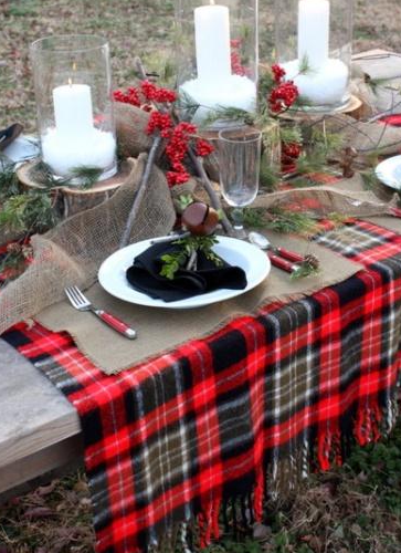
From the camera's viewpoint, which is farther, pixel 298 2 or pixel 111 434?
pixel 298 2

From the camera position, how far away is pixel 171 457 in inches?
53.7

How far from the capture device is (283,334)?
4.62 ft

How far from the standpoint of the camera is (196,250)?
1.44 metres

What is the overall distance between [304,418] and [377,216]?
459 millimetres

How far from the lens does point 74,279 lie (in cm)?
147

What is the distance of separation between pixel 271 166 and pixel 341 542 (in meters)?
0.93

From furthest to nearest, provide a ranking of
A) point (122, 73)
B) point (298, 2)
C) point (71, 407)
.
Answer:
point (122, 73), point (298, 2), point (71, 407)

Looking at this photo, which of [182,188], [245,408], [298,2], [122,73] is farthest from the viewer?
[122,73]

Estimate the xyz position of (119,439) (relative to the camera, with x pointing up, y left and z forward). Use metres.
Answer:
(-0.25, 0.12, 1.26)

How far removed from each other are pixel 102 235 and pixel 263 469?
54cm

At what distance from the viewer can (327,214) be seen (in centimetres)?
173

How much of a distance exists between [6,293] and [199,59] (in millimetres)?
751

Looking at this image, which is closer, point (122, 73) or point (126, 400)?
point (126, 400)

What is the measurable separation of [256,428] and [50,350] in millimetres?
401

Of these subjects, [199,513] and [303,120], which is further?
[303,120]

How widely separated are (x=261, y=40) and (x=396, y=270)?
186 inches

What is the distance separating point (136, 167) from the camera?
5.48 ft

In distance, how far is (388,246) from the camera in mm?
1603

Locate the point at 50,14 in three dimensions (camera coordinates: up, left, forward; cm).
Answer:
(212, 122, 667)

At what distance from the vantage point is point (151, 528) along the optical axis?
4.51 feet

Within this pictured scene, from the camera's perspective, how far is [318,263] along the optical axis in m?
1.49

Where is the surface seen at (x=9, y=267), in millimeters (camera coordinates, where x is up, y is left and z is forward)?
(18, 359, 1555)
